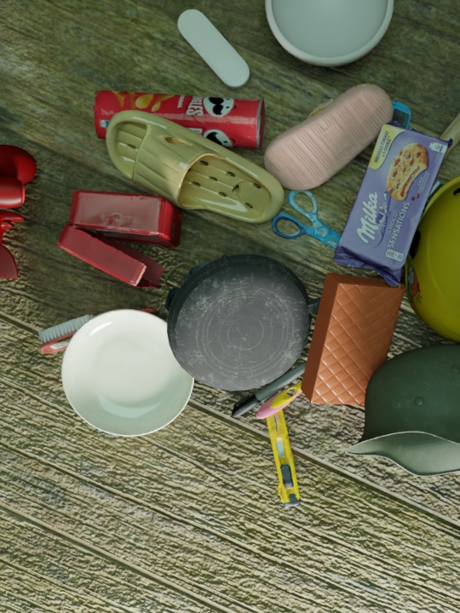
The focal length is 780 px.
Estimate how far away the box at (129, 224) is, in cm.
105.4
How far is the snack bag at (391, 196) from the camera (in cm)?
104.3
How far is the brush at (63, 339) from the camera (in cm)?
111.4
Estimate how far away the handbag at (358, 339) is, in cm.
106.6
